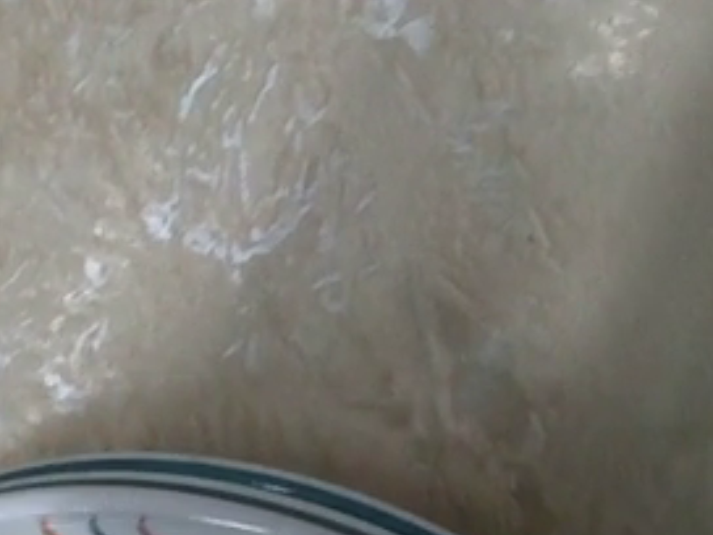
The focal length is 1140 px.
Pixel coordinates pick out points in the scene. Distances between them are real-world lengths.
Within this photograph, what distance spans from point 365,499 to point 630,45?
77mm

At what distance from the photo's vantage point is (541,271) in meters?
0.170

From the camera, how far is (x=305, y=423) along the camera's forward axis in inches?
7.41

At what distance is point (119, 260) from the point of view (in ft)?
0.628

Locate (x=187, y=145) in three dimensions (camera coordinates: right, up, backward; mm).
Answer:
(-27, 19, -183)

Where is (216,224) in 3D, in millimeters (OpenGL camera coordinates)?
(-23, 7, -184)

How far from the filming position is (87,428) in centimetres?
20.2

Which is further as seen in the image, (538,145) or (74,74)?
(74,74)

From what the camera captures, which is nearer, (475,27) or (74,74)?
(475,27)

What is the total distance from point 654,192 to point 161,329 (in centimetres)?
8.4

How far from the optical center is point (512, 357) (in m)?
0.175

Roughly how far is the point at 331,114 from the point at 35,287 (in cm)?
6.3

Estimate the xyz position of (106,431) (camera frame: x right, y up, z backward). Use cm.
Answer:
(-4.4, -2.9, -20.1)

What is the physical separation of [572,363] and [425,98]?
0.149 ft

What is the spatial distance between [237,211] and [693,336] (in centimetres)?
7.3

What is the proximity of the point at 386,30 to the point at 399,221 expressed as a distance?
29mm

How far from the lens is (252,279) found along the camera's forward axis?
185 mm

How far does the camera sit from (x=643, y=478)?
173mm

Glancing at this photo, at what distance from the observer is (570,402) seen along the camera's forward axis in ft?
0.570

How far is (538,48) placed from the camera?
6.40 inches
